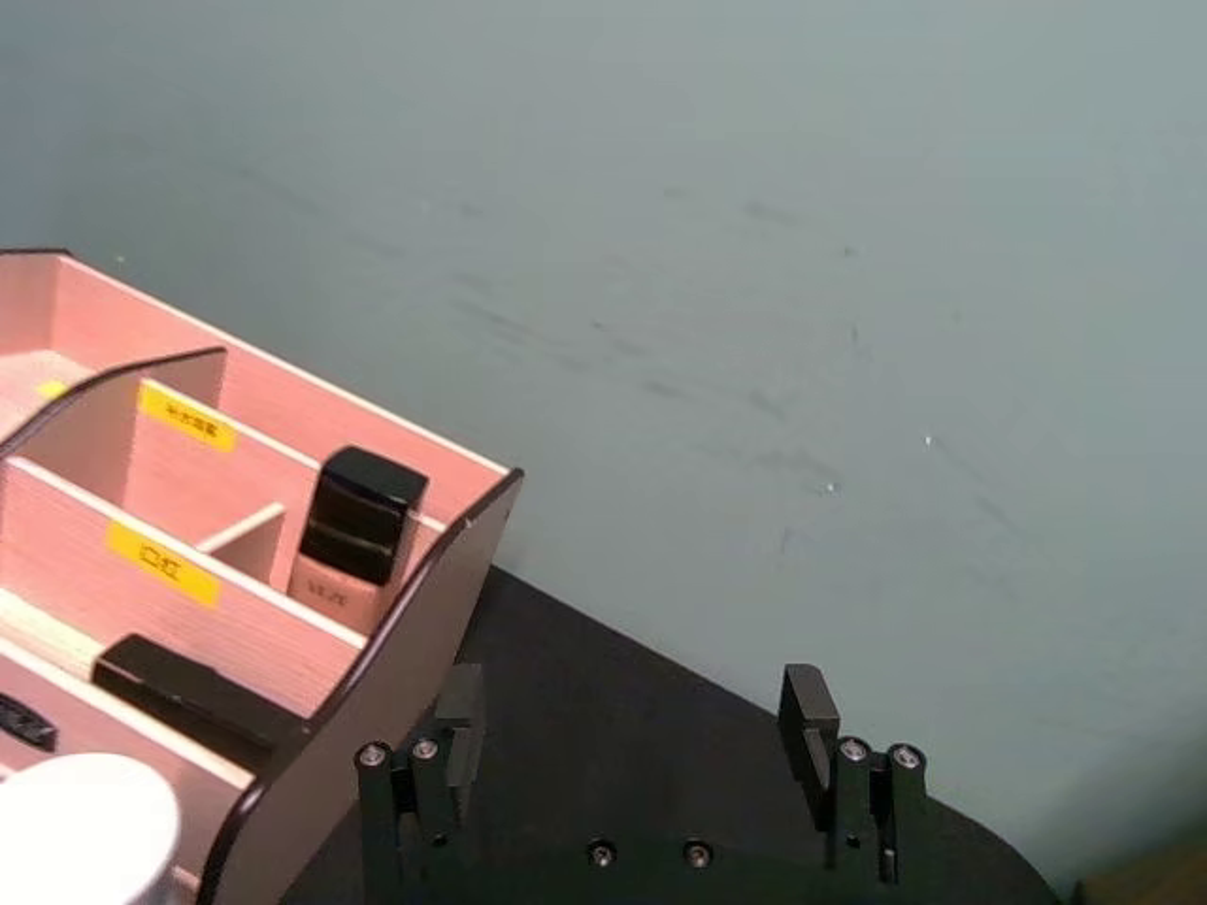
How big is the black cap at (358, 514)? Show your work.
Actual size ≈ 4.6 cm
Edges: (337, 567), (382, 457)
Size in pixels = √((382 - 337)² + (567 - 457)²) = 119 px
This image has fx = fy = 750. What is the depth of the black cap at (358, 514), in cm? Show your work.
Distance = focal length · actual size / size in pixels = 750 · 4.6 / 119 = 29.0 cm
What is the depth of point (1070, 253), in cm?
39.0
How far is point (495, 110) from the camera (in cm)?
46.0
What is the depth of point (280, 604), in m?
0.263
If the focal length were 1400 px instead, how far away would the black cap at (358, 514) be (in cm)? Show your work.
Distance = focal length · actual size / size in pixels = 1400 · 4.6 / 119 = 54.1 cm
